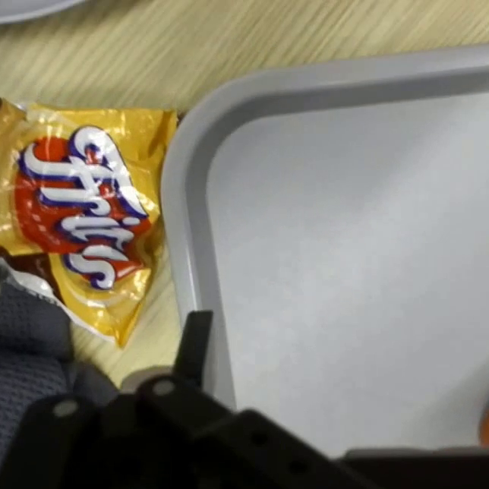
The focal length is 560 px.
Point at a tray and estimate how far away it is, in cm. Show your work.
Location: (415, 190)
Edges: (444, 50), (483, 408)
Apparent size = √((483 - 444)² + (408 - 50)²) = 360 px
Actual size ≈ 19.3 cm
Depth = focal length · actual size / apparent size = 560 · 19.3 / 360 = 30.0 cm
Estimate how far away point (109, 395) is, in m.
0.300
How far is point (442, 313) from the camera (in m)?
0.299
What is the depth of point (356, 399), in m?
0.312
